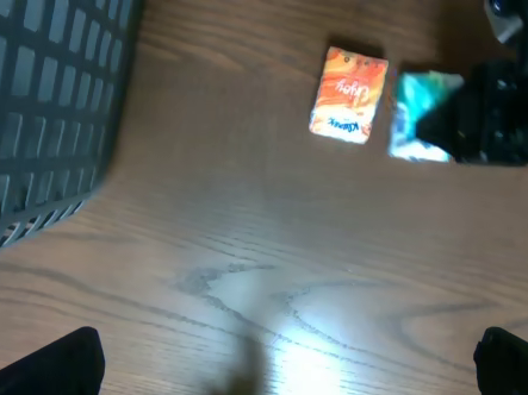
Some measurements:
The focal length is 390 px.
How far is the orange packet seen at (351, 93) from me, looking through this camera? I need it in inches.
Around 13.2 in

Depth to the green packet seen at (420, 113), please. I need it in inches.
Around 13.2 in

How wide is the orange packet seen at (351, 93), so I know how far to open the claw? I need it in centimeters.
Around 5.3 cm

